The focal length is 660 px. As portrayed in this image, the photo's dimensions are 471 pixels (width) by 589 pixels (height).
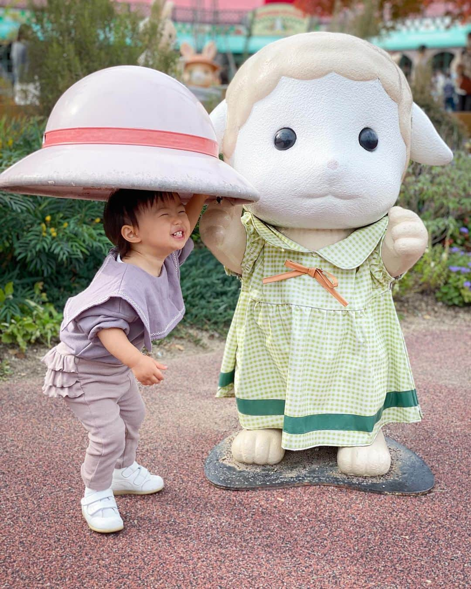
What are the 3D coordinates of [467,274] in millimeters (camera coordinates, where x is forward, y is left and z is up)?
(5980, -2098, 179)

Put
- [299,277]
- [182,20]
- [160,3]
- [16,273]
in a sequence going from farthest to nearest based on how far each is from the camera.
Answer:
1. [182,20]
2. [160,3]
3. [16,273]
4. [299,277]

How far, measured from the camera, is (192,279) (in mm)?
5238

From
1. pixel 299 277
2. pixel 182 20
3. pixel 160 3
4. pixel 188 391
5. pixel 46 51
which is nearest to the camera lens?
pixel 299 277

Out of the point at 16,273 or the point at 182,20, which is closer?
the point at 16,273

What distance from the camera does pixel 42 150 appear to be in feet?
6.34

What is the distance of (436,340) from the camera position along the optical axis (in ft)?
16.4

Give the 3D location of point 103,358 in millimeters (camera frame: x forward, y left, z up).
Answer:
(2209, 442, -215)

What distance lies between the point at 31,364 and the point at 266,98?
2490mm

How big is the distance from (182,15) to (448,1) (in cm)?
802

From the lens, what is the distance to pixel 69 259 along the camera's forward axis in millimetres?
4844

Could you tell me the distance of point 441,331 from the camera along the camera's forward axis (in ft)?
17.4

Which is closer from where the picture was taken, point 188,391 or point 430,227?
point 188,391

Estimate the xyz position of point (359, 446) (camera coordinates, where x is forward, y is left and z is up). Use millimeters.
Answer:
(2646, -496, -608)

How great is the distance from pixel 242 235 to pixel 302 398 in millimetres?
689

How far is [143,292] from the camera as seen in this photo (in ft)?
6.94

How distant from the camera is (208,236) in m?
2.61

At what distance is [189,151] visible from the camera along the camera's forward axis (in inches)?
76.3

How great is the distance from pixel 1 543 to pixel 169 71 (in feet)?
16.0

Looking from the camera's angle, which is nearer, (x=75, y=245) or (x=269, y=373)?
(x=269, y=373)

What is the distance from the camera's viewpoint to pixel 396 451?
2.93 meters

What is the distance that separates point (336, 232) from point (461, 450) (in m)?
1.21

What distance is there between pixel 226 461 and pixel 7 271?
2.68 metres
